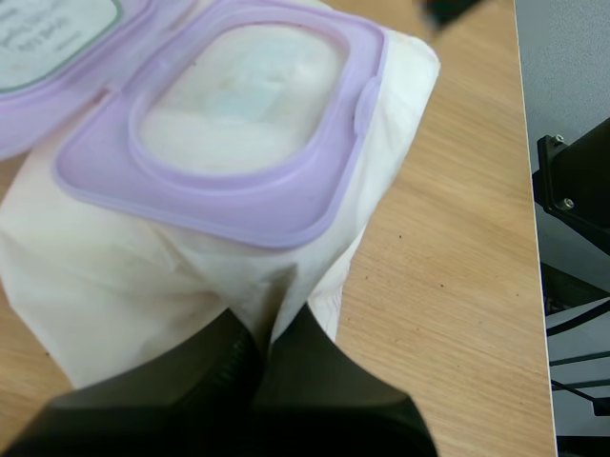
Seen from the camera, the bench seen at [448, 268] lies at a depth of 21 cm.
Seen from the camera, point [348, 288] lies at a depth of 18 cm.
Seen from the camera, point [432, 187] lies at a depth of 23 cm.
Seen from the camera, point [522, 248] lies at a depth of 24 cm.
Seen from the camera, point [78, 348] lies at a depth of 13 cm.
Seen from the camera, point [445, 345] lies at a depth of 18 cm.
